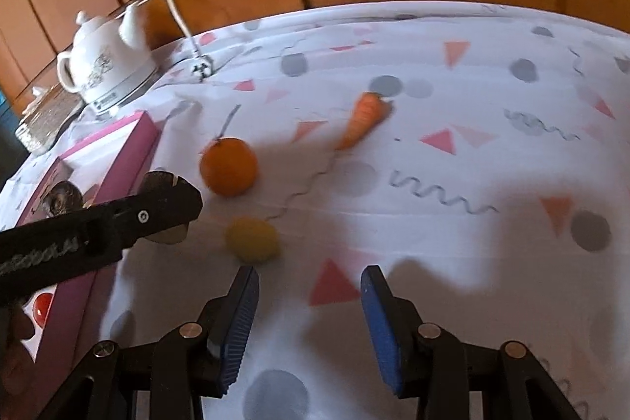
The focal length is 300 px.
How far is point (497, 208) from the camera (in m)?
0.15
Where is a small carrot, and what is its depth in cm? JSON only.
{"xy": [371, 110], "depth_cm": 21.7}
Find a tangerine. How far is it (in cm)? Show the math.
Location: (230, 165)
Opposite edges: (212, 142), (244, 191)
Size in pixels = √((244 − 212)² + (191 − 142)²) = 59 px
Physical size ≈ 4.0 cm
Depth = focal length × physical size ÷ size in pixels = 300 × 4.0 ÷ 59 = 20.3 cm
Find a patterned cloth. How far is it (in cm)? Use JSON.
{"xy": [529, 191], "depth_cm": 15.0}
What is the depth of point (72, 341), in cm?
13.8
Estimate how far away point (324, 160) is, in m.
0.21
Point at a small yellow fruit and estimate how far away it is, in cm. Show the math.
Location: (251, 238)
Opposite edges: (226, 244), (278, 235)
Size in pixels = √((278 − 226)² + (244 − 235)²) = 53 px
Physical size ≈ 2.9 cm
Depth = focal length × physical size ÷ size in pixels = 300 × 2.9 ÷ 53 = 16.4 cm
